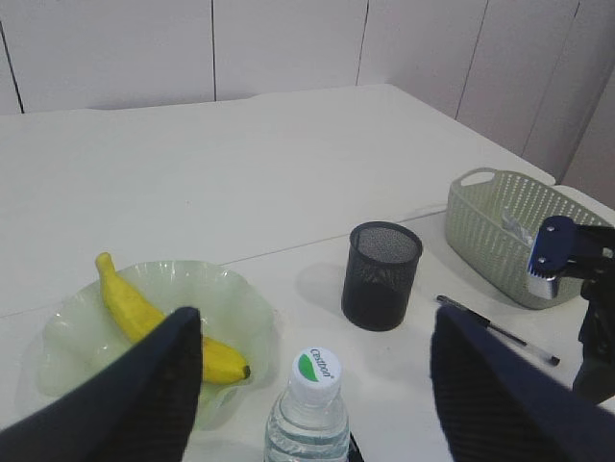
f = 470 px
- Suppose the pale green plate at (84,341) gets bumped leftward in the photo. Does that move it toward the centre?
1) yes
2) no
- 2) no
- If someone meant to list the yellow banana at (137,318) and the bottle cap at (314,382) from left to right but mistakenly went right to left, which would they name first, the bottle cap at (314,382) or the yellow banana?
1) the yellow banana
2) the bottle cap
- 2) the bottle cap
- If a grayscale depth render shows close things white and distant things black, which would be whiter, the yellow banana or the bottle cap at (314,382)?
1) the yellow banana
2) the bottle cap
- 2) the bottle cap
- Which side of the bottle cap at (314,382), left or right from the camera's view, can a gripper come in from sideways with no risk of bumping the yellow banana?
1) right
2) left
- 1) right
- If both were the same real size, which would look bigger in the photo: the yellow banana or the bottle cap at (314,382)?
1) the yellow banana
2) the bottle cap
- 2) the bottle cap
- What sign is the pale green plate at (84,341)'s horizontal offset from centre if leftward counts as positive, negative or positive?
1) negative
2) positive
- 2) positive
